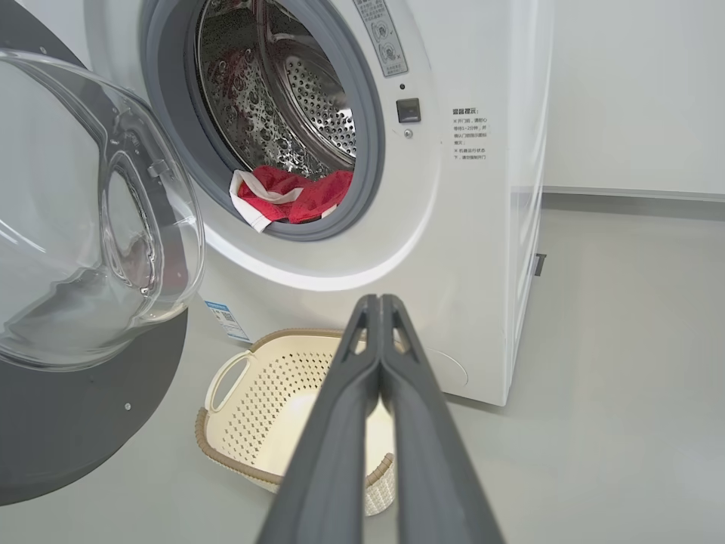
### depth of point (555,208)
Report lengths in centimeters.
~80.1 centimeters

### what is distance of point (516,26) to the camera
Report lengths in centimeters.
~21.8 centimeters

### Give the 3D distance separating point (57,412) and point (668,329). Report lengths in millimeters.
~702 millimeters

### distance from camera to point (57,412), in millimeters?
~245 millimeters

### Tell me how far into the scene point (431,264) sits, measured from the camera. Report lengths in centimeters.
~36.2 centimeters

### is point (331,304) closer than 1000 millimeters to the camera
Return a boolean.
true

